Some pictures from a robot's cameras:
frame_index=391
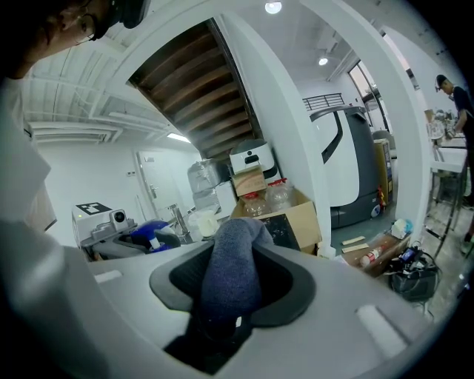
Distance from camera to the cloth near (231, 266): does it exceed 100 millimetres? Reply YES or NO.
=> NO
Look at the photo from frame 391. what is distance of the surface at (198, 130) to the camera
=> 2016 millimetres
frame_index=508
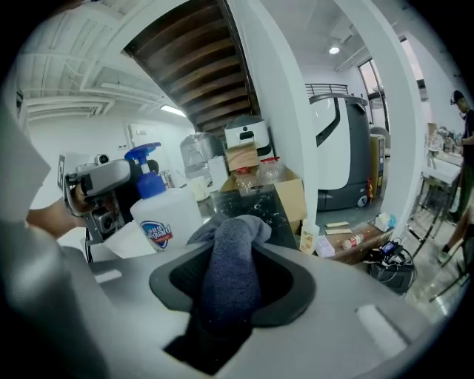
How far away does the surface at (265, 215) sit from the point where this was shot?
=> 272 millimetres
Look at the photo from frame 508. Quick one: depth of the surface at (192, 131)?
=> 4233 millimetres
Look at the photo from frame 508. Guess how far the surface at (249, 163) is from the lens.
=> 1072 millimetres
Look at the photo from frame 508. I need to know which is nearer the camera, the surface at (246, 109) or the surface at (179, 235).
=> the surface at (179, 235)
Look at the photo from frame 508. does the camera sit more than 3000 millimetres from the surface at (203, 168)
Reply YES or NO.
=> NO
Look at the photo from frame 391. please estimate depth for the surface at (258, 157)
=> 1237 millimetres
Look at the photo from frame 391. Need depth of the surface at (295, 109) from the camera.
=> 503 millimetres
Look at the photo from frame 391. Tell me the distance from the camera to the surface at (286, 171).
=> 1142 millimetres
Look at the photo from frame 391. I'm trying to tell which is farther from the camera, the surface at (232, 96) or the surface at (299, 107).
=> the surface at (232, 96)
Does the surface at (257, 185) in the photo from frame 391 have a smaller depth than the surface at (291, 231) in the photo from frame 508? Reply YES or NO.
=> NO
